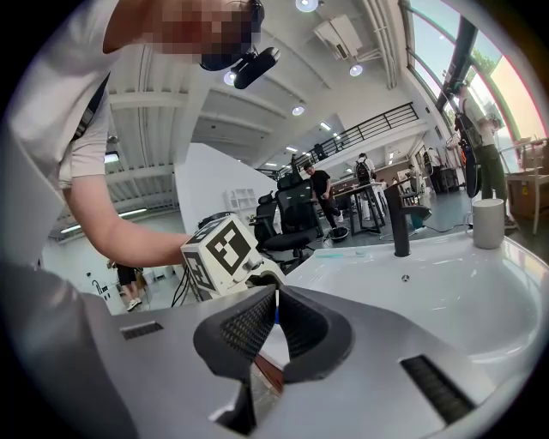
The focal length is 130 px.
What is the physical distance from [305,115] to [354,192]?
21.289ft

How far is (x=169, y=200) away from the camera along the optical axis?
12.822 ft

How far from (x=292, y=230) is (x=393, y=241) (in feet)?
4.449

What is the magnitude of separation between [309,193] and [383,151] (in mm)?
7009

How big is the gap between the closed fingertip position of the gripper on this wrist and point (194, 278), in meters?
0.131

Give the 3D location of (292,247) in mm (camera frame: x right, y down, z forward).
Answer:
(124, 243, 1126)

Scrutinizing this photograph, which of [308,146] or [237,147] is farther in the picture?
[308,146]

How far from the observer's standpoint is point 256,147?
7.905m

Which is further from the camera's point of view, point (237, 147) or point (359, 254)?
point (237, 147)

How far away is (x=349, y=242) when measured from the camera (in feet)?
6.195

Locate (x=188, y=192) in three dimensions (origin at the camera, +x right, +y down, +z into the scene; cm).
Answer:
(-190.2, -58.0, 235.6)

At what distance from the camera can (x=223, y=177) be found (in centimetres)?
373.2

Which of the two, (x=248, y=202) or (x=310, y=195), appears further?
(x=248, y=202)

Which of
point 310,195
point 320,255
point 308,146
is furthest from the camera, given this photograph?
point 308,146

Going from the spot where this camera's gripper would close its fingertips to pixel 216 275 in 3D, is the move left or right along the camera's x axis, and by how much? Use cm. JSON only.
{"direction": "left", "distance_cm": 6.4}

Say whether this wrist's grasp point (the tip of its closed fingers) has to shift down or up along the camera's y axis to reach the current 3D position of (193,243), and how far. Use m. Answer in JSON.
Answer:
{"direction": "up", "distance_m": 0.025}

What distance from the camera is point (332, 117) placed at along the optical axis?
5.553 m

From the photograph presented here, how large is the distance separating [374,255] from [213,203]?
3.756 meters

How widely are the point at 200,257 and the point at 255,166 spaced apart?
9.837m

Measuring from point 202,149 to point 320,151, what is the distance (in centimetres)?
538.9

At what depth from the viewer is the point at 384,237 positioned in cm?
156.3

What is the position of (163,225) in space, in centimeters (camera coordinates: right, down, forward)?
(-455.2, 23.2, 408.9)

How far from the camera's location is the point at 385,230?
180.2 cm

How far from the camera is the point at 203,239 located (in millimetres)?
130

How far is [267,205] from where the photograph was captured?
2.032 meters

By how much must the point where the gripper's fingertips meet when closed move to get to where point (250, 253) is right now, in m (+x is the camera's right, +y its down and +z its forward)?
(-0.034, -0.004, 0.077)

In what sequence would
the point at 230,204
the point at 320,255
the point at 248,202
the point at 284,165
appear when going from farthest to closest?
the point at 284,165, the point at 248,202, the point at 230,204, the point at 320,255
